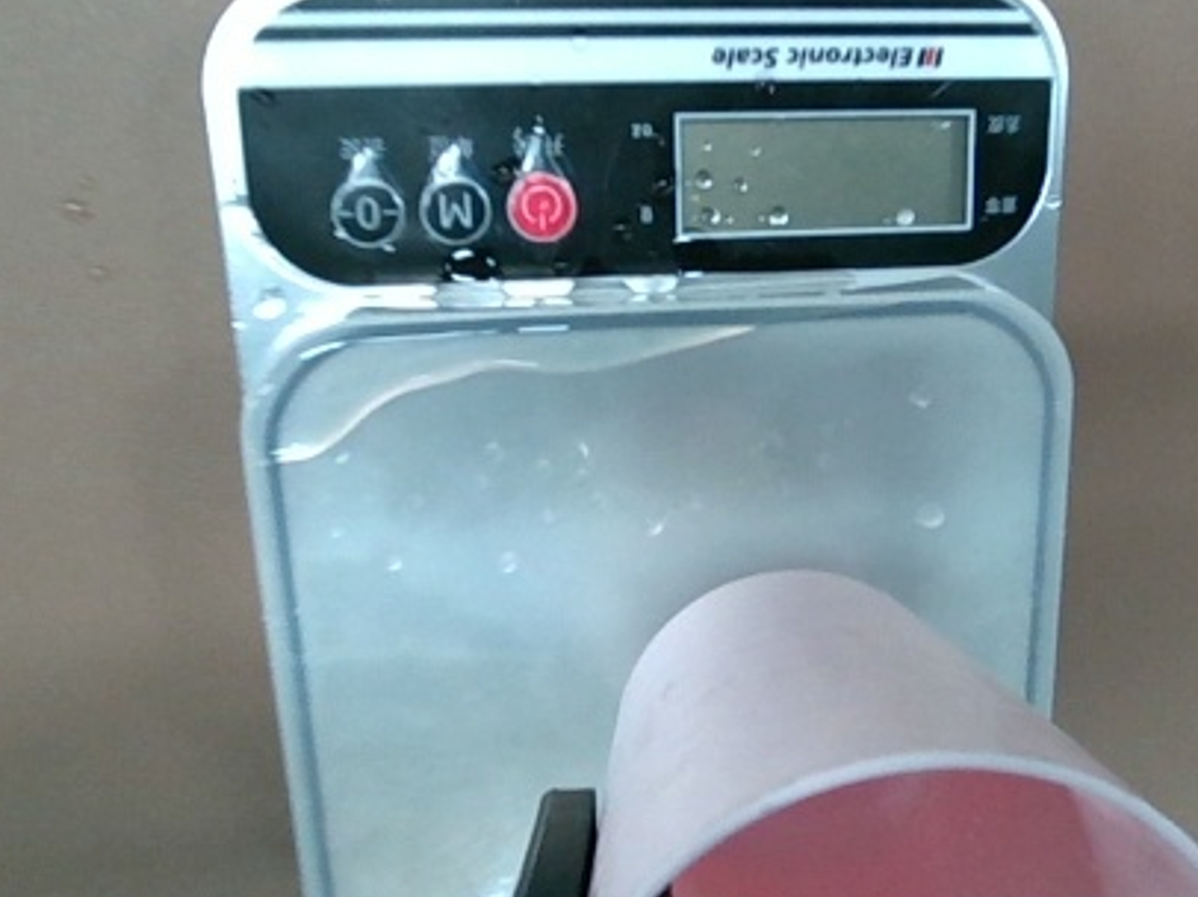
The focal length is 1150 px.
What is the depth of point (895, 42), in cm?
19.8
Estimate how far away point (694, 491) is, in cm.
19.9
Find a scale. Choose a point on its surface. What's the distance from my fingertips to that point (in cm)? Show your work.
Where the fingertips would meet: at (604, 864), depth: about 16.4 cm
Scale: at (644, 278), depth: about 20.1 cm
Forward = object depth - fingertip depth = 20.1 - 16.4 = 3.7 cm
Right of the fingertips: about 0.5 cm
Down from the fingertips: about -8.9 cm
Straight-line distance = sqrt(forward^2 + right^2 + down^2) = sqrt(3.7^2 + 0.5^2 + (-8.9)^2) = 9.7 cm
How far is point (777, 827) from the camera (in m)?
0.204
